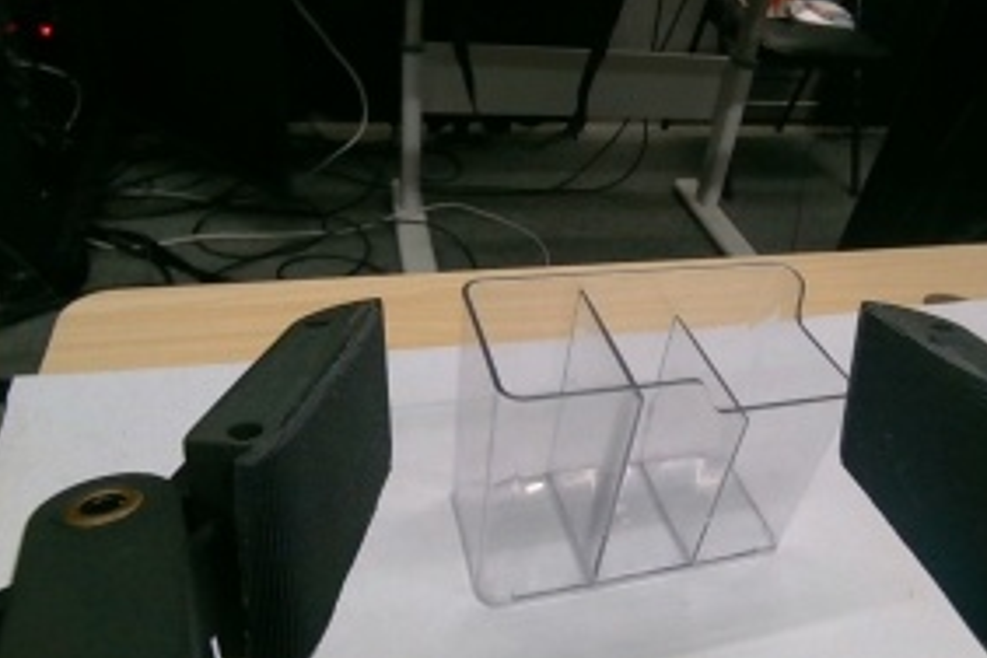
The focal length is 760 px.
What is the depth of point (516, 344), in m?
0.27
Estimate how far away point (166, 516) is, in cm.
6.7
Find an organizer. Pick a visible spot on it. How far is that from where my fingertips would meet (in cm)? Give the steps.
Where the fingertips would meet: pixel (637, 359), depth ~ 11.2 cm
Organizer: pixel (649, 390), depth ~ 22.0 cm
Forward = object depth - fingertip depth = 22.0 - 11.2 = 10.8 cm
Right of the fingertips ~ 1.3 cm
Down from the fingertips ~ 1.1 cm
Straight-line distance = sqrt(forward**2 + right**2 + down**2) = sqrt(10.8**2 + 1.3**2 + 1.1**2) = 10.9 cm
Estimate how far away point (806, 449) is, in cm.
25.4
